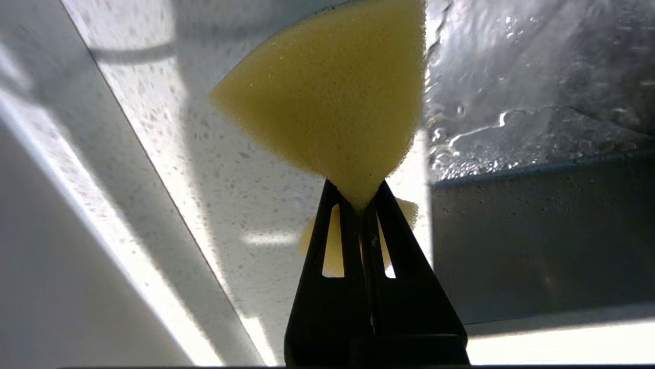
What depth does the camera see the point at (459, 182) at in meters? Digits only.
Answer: 0.44
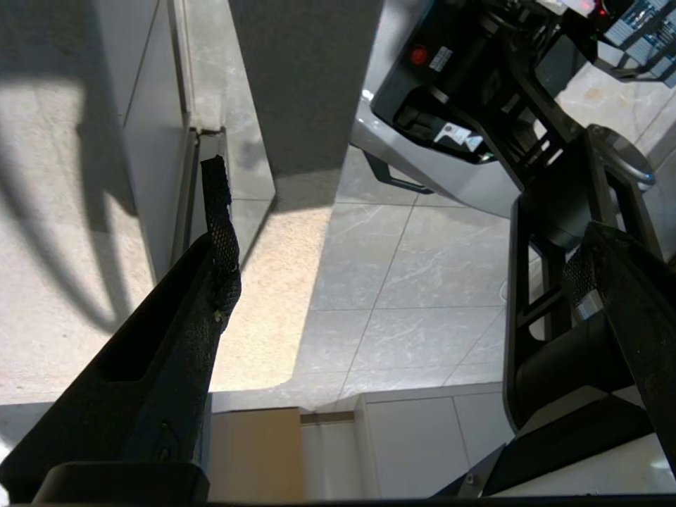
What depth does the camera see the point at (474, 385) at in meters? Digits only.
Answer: 2.42
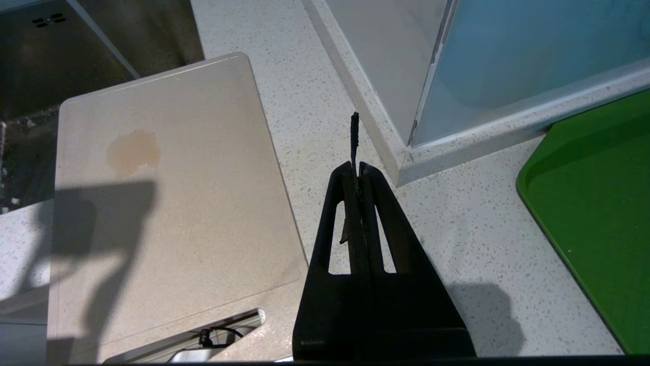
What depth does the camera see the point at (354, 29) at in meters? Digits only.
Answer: 0.37
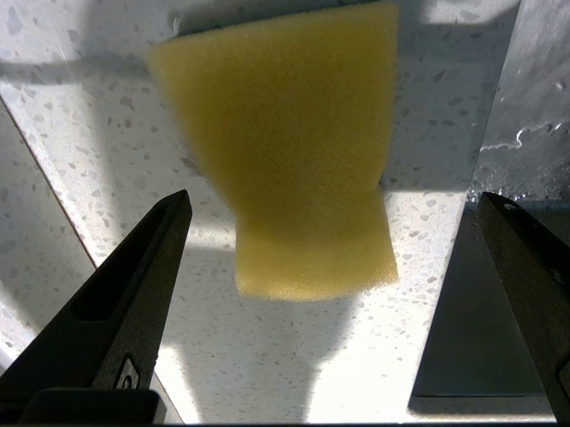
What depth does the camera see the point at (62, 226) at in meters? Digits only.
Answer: 0.15
